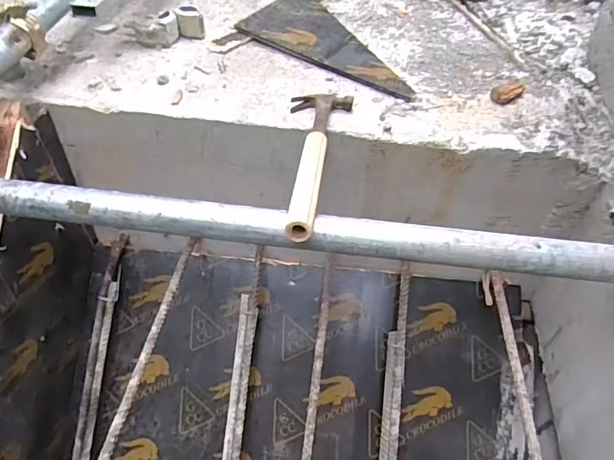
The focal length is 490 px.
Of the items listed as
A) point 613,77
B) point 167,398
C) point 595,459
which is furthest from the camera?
point 167,398

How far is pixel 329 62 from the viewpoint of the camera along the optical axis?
2.972ft

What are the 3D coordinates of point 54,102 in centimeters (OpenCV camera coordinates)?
(-42.6, -21.5, 81.2)

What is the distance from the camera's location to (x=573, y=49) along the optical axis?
946 millimetres

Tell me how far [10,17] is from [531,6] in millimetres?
1008

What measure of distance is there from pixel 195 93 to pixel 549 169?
0.606m

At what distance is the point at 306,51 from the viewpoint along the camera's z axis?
924mm

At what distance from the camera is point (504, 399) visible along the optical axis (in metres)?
0.978

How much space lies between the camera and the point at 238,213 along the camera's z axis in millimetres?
608

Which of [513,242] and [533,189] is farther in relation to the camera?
[533,189]

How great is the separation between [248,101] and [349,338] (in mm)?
524

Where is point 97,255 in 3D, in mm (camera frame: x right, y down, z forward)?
(-457, 57, 1052)

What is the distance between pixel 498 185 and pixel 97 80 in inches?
28.71

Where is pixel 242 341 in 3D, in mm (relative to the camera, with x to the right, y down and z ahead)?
(-127, 222, 959)

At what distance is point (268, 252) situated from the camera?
3.408 feet

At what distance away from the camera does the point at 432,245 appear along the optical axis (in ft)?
1.944

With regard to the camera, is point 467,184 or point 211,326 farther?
point 211,326

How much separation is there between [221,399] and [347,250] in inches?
22.44

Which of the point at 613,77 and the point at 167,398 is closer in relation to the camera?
the point at 613,77

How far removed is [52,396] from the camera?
0.953 m

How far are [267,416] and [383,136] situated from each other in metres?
0.617

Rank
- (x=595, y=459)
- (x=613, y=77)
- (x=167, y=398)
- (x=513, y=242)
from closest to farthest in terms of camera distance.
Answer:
1. (x=513, y=242)
2. (x=595, y=459)
3. (x=613, y=77)
4. (x=167, y=398)

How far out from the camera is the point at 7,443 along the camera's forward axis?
0.791 metres
